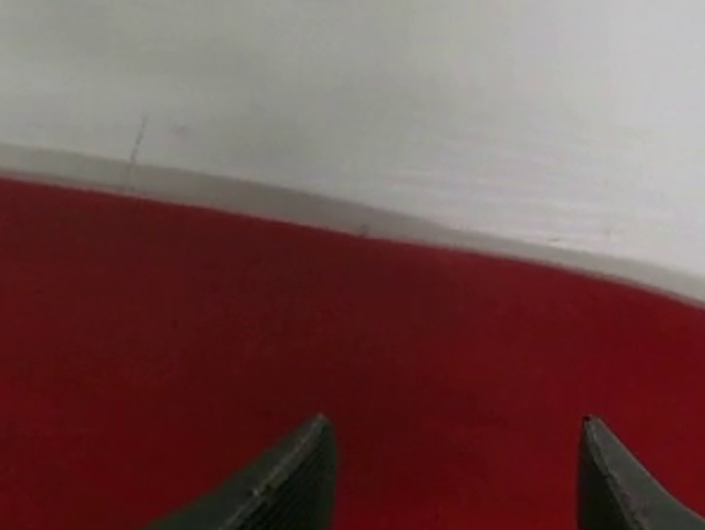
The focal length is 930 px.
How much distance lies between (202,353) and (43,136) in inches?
2.14

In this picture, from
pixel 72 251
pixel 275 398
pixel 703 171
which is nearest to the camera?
pixel 72 251

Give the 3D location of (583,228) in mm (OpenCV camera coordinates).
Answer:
(60, -10, 236)

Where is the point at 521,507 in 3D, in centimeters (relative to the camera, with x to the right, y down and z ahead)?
(4.6, 6.5, 24.4)

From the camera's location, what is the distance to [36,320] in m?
0.196

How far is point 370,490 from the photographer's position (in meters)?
0.229

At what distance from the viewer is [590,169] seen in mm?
231

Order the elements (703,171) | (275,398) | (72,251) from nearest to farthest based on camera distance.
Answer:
(72,251) < (275,398) < (703,171)

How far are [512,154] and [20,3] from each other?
0.109 metres

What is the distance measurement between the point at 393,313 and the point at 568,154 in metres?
0.059

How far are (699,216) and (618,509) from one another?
0.547 ft

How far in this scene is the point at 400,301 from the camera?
0.220 m

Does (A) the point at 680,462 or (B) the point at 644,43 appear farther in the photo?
(A) the point at 680,462

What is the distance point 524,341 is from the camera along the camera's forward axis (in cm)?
23.3

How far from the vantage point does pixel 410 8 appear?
0.205 metres

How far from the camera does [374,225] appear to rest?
0.218m

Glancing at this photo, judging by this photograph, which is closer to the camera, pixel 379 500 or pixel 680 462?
pixel 379 500

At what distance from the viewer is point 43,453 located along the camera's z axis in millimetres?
204

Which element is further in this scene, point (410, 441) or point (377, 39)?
point (410, 441)

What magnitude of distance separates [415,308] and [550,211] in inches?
1.70

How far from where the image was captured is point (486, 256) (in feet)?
0.737

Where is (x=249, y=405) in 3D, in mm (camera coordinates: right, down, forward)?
(-23, 32, 215)

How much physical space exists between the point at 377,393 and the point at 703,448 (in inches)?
4.20
